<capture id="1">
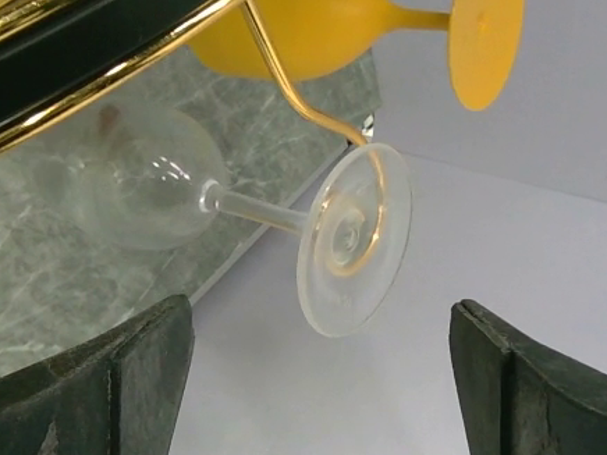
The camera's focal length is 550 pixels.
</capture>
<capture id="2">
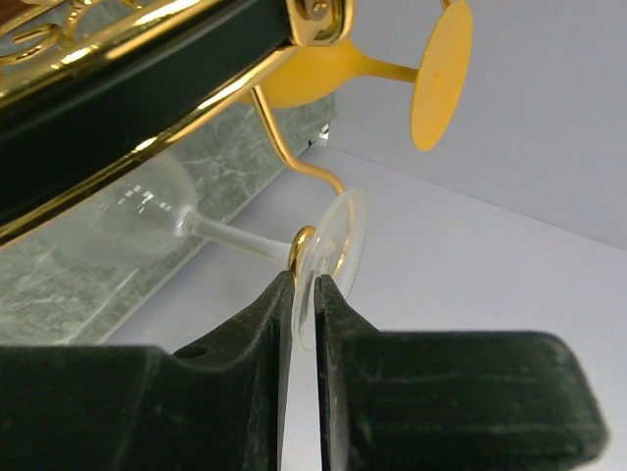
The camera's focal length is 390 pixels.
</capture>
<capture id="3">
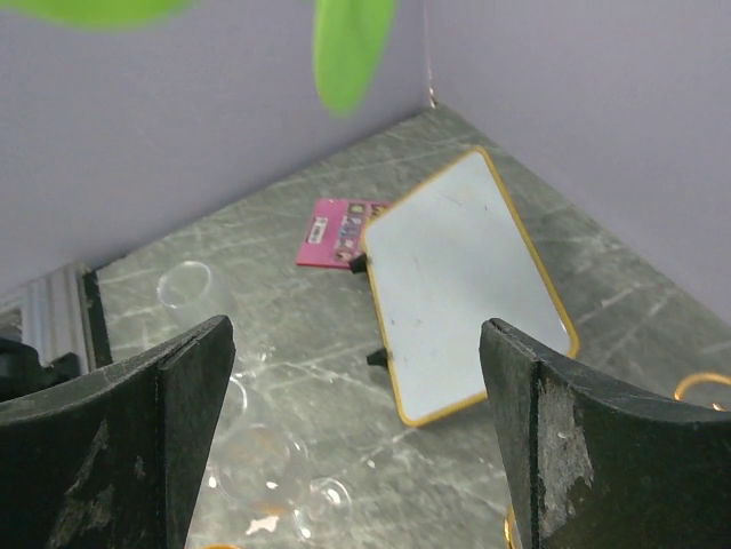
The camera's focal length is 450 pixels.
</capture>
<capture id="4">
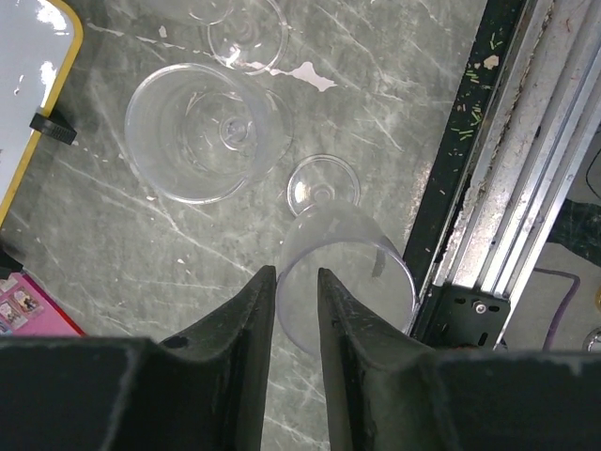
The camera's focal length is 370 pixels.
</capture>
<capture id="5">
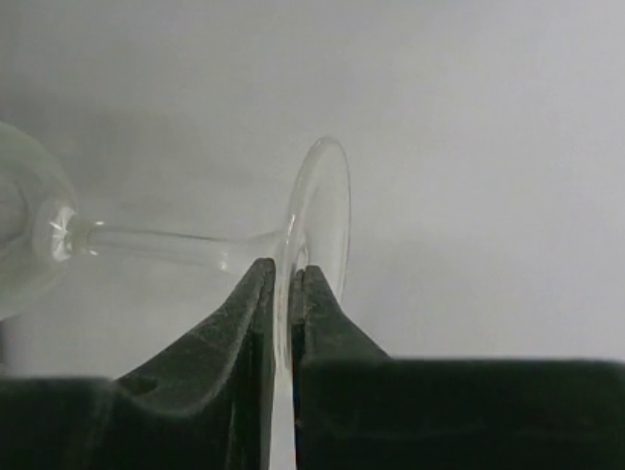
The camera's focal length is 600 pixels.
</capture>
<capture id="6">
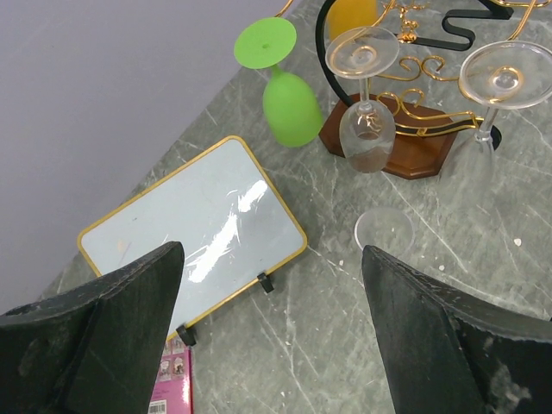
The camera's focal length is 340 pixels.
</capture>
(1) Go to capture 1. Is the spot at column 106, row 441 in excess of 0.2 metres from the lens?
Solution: no
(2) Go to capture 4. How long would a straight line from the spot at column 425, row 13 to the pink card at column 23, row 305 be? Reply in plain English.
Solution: That's roughly 0.471 metres.
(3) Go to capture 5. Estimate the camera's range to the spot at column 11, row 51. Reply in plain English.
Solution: It's about 0.555 metres away.
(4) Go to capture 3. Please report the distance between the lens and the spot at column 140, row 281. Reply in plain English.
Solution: Close to 0.723 metres.
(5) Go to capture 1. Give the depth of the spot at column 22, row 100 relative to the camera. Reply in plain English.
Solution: I'd say 0.094 metres.
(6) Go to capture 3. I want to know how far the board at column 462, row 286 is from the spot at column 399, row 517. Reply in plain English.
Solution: Straight line: 0.256 metres.
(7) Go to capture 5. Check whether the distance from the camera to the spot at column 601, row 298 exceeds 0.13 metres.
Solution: yes
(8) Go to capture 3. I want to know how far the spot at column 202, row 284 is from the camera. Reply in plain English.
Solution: It's roughly 0.496 metres from the lens.
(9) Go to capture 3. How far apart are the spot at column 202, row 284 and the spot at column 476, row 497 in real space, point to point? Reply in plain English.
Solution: Looks like 0.372 metres.
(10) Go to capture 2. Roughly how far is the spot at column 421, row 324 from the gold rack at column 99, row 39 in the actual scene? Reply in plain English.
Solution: It's about 0.440 metres.
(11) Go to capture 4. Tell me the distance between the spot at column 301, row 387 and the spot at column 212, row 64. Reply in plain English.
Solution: They're about 0.337 metres apart.
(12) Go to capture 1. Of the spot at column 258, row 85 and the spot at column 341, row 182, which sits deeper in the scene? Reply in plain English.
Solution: Probably the spot at column 258, row 85.
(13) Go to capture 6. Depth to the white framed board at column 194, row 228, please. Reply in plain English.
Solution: I'd say 0.516 metres.
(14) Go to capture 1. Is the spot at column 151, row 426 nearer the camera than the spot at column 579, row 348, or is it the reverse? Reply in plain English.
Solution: Pretty sure it's the spot at column 151, row 426.
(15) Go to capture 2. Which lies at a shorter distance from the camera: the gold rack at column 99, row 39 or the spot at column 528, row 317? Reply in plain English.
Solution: The nearer one is the gold rack at column 99, row 39.
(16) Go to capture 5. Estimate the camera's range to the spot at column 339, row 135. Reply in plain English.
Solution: Looks like 0.332 metres.
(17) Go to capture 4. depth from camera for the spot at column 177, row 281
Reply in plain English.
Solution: It's roughly 0.370 metres from the lens.
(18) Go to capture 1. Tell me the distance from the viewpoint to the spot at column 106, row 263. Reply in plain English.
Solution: 0.446 metres.
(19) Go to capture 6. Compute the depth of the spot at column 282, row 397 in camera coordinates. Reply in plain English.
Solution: Looks like 0.469 metres.
